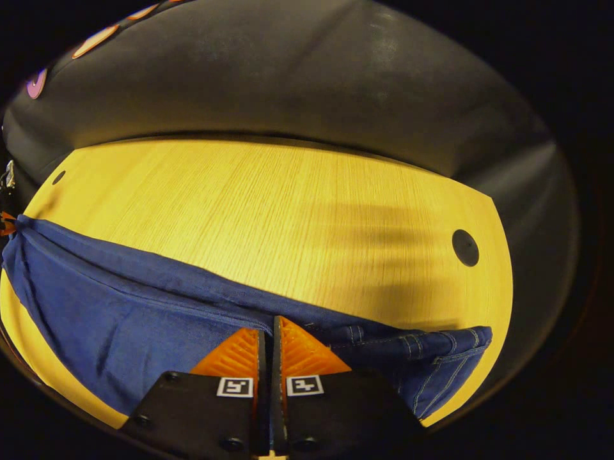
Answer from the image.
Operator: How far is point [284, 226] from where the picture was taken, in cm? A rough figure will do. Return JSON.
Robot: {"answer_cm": 21}
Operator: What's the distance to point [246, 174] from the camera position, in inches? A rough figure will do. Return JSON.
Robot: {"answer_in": 10}
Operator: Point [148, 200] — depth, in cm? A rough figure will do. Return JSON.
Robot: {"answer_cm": 21}
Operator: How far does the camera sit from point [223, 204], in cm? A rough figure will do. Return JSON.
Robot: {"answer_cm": 22}
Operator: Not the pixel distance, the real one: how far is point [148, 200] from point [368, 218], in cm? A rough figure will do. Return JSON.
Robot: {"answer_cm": 29}
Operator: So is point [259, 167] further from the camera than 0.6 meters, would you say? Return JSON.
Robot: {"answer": false}
